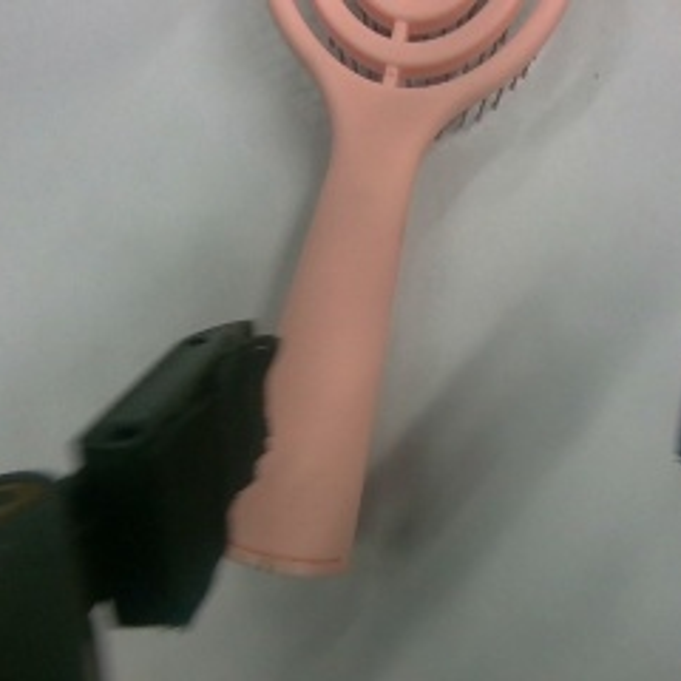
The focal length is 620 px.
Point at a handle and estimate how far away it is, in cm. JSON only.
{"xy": [293, 517], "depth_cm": 11.0}
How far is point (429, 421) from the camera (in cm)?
16.1
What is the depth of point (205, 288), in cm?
16.4
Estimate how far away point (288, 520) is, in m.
0.11
